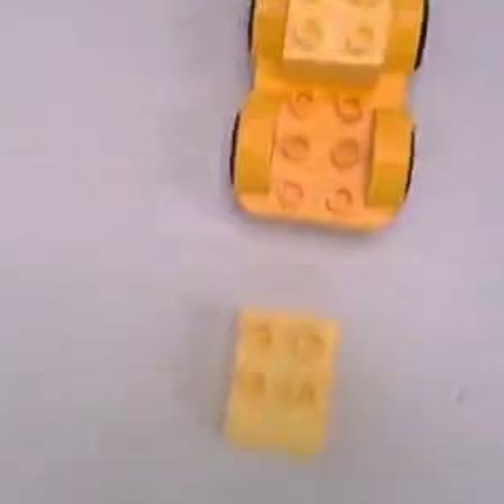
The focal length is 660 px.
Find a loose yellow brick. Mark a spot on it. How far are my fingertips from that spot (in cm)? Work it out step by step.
Where the fingertips would meet: at (225, 455), depth ≈ 9.5 cm
Loose yellow brick: at (278, 383), depth ≈ 21.0 cm
Ahead = object depth - fingertip depth = 21.0 - 9.5 = 11.5 cm
Right of the fingertips ≈ 1.8 cm
Down from the fingertips ≈ 1.9 cm
Total distance = sqrt(ahead^2 + right^2 + down^2) = sqrt(11.5^2 + 1.8^2 + 1.9^2) = 11.8 cm
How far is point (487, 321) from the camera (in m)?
0.23
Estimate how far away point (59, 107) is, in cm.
25.6
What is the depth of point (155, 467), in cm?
22.8
